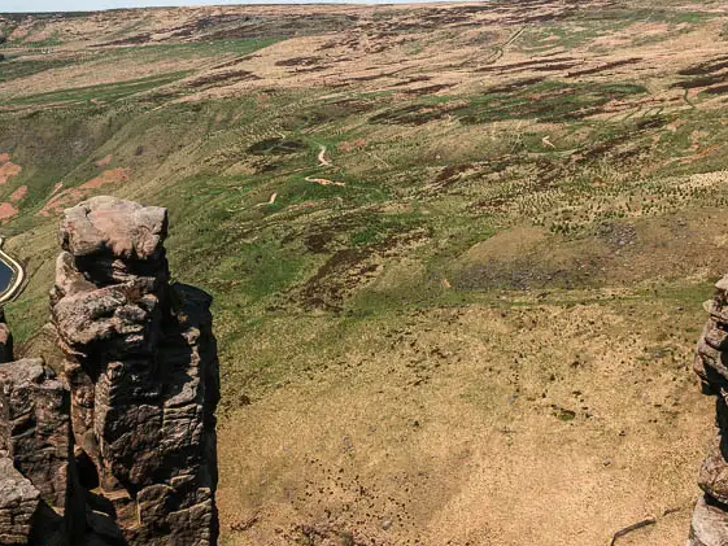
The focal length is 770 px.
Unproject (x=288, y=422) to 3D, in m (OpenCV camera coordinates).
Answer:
(-5.58, 11.30, 59.05)

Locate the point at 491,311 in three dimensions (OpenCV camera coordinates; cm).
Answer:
(1078, 332, 6472)

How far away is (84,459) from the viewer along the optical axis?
26297mm

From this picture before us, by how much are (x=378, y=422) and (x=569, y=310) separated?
18079 millimetres

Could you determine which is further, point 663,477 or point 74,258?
point 663,477

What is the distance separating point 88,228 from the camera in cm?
2695

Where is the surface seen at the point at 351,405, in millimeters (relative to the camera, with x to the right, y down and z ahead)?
(-896, 10034, 58778)

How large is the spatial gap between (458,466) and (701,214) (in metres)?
35.6

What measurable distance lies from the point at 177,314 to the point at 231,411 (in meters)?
35.2

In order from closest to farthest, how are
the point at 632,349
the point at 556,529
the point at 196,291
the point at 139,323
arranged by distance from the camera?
the point at 139,323, the point at 196,291, the point at 556,529, the point at 632,349

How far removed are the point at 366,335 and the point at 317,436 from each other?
518 inches

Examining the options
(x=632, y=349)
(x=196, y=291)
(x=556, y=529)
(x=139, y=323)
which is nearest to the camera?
(x=139, y=323)

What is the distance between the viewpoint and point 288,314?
7615 cm

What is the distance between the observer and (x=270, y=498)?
5247 centimetres

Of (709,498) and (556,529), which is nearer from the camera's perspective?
(709,498)

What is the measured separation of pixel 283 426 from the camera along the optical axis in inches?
2315

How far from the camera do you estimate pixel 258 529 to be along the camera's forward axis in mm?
50470

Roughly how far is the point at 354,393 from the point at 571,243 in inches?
1033

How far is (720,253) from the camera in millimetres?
62429

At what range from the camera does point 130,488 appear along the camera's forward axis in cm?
2613

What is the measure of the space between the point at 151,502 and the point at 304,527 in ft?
83.0

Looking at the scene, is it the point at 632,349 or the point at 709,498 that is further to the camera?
the point at 632,349

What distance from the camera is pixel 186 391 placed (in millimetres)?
26483
